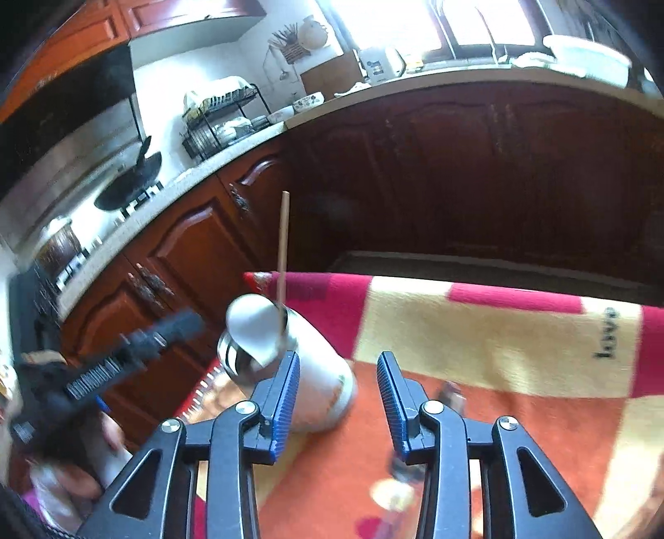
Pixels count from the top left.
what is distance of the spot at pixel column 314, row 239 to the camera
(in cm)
Measured from the camera, the spot at pixel column 314, row 239 is 115.4 cm away.
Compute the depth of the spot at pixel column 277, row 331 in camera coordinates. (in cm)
The spot at pixel column 277, row 331 appears at a camera distance of 23.3 cm.
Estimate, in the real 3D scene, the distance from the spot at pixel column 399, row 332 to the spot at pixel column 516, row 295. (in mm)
The spot at pixel column 399, row 332 and the spot at pixel column 516, row 295 are 138 mm apart.
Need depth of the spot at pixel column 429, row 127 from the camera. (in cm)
The camera is separated from the spot at pixel column 429, row 127 by 64.6 cm.
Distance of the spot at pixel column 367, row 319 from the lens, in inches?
The spot at pixel column 367, row 319 has a depth from the camera of 12.2 in.
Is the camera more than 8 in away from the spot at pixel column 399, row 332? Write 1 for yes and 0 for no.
1
